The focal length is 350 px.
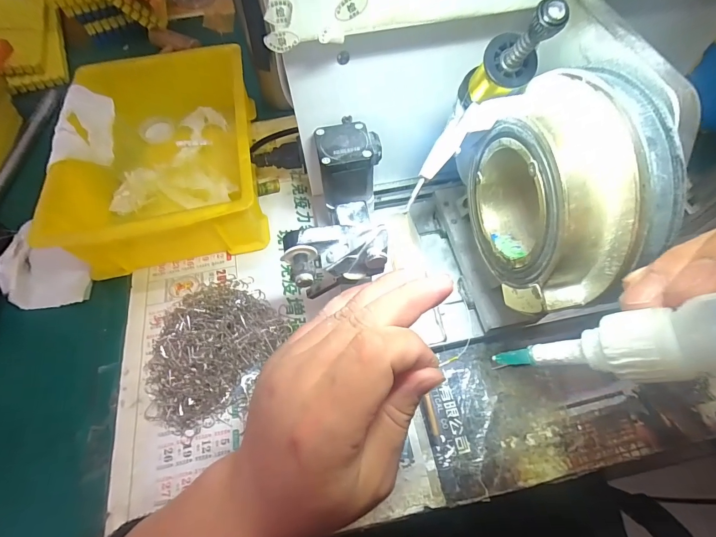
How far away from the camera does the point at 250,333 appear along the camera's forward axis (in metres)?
0.31

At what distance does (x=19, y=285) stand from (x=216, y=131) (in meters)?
0.25

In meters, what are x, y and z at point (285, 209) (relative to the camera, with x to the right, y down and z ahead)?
(-0.078, -0.063, 0.378)

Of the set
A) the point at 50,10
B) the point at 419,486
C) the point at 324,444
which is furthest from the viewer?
the point at 50,10

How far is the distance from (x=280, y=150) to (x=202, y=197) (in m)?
0.09

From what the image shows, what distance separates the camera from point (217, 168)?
0.38 metres

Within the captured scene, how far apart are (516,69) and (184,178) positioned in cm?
31.9

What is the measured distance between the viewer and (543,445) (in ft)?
0.86

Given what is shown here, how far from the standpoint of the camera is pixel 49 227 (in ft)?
0.94

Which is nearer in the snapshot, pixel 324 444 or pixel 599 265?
pixel 324 444

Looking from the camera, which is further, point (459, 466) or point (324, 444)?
point (459, 466)

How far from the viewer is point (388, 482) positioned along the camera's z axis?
0.530 ft

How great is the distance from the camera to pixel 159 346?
1.003 feet

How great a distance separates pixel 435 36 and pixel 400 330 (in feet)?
0.68

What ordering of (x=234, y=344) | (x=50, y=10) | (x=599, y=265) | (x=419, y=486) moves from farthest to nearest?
1. (x=50, y=10)
2. (x=234, y=344)
3. (x=419, y=486)
4. (x=599, y=265)

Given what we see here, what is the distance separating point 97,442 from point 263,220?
0.23 meters

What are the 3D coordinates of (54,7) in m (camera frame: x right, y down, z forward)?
(-0.428, -0.369, 0.497)

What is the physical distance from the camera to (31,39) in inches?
19.26

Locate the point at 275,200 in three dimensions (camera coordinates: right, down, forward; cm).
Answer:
(-9.0, -7.4, 38.3)

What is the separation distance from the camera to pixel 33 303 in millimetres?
333

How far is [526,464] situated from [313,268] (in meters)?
0.21

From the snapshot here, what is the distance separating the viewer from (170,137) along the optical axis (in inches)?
17.33

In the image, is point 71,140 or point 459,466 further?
point 71,140
